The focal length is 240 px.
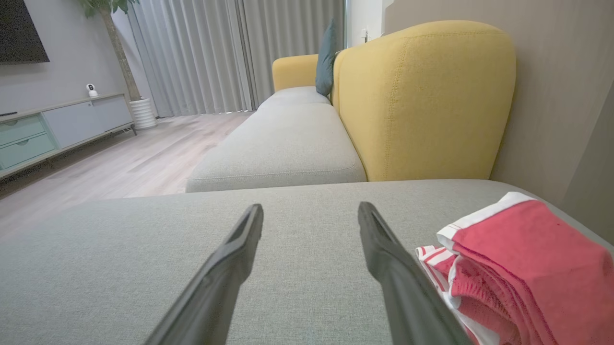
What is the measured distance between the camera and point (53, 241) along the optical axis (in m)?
0.408

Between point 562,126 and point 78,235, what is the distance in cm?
93.8

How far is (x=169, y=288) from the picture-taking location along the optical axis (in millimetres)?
289

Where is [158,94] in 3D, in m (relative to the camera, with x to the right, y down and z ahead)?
(-2.370, -1.543, 3.697)

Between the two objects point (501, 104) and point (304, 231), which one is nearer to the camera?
point (304, 231)

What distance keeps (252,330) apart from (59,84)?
337.7 cm

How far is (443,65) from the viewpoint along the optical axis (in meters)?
0.493

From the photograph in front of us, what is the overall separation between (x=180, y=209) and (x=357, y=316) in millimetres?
390

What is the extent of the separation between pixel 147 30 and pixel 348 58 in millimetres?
3652

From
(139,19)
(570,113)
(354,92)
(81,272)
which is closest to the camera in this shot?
(81,272)

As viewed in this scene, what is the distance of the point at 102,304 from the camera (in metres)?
0.278

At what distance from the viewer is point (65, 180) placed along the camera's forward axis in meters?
1.716

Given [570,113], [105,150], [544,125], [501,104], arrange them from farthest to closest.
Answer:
[105,150], [501,104], [544,125], [570,113]

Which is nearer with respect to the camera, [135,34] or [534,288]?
[534,288]

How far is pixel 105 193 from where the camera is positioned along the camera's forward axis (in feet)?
4.797

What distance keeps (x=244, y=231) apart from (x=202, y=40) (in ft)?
13.742

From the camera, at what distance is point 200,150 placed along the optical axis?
207.6 centimetres

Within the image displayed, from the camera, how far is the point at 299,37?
10.927 feet

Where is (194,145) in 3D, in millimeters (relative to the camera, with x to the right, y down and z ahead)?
(-1078, -443, 2261)

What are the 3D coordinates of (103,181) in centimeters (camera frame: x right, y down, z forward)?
(-144.5, -6.8, 163.4)

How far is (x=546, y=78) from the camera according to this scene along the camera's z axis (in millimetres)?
458

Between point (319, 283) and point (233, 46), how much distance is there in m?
3.936
